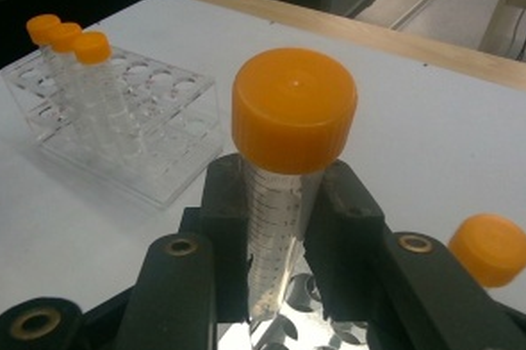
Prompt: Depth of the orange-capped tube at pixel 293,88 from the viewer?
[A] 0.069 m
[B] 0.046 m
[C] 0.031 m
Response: A

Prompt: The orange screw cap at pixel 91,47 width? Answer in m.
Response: 0.020 m.

